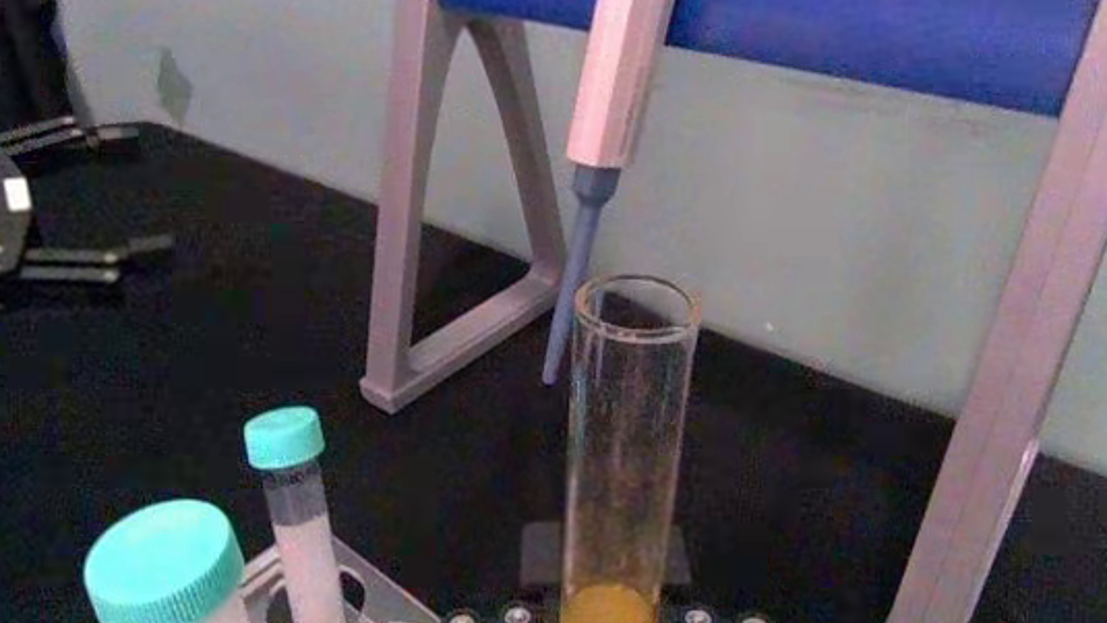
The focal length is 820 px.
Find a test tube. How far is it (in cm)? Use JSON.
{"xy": [630, 456], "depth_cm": 11.5}
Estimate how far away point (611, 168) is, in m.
0.31
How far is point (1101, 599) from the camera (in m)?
0.33
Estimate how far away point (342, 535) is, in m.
0.36
